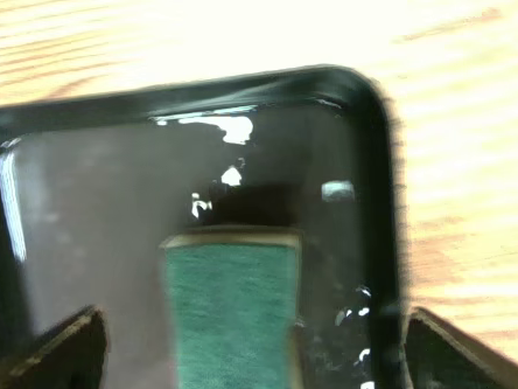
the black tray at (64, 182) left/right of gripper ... left
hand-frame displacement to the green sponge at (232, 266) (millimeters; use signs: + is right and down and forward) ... -9, 22, 55
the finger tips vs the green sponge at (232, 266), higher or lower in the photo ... lower
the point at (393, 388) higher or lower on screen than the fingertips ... lower
